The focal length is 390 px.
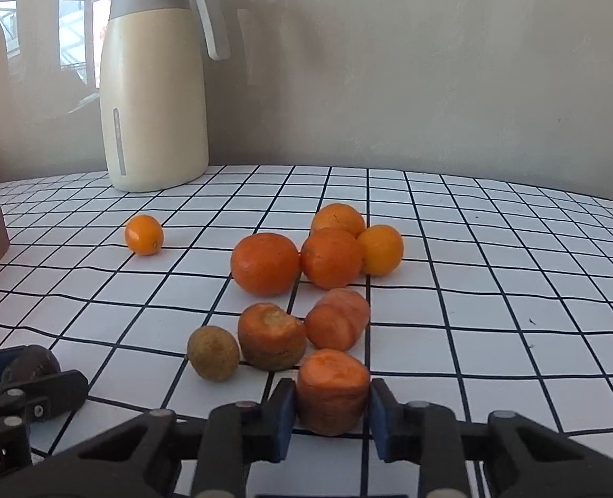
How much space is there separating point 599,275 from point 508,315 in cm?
12.9

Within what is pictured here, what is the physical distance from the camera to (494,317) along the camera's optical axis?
0.225 metres

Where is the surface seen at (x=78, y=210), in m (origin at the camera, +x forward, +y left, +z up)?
(0.408, 0.268, 0.052)

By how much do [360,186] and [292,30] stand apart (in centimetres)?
23.7

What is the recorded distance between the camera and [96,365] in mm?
190

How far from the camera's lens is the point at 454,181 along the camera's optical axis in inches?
18.37

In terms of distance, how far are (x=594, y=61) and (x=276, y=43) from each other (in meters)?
0.449

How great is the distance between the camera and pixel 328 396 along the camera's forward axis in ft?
0.421

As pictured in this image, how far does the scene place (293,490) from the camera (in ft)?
0.424

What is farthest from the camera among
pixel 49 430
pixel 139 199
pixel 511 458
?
pixel 139 199

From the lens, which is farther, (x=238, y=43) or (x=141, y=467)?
(x=238, y=43)

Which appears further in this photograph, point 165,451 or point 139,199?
point 139,199

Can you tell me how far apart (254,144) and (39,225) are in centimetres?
30.6

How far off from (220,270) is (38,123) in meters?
0.573

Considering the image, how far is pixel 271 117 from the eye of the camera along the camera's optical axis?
52.3 centimetres

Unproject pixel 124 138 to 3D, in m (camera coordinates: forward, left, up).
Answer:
(0.405, 0.206, 0.129)

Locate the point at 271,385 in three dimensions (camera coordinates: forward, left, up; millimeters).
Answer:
(180, 17, -65)

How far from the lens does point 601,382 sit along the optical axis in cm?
16.5

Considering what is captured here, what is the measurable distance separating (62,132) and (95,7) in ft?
0.725

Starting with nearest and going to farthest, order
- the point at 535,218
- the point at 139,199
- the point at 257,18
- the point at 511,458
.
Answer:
the point at 511,458, the point at 535,218, the point at 139,199, the point at 257,18

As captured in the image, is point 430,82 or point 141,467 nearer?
point 141,467

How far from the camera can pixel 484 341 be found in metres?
0.204

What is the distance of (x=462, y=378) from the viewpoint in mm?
179
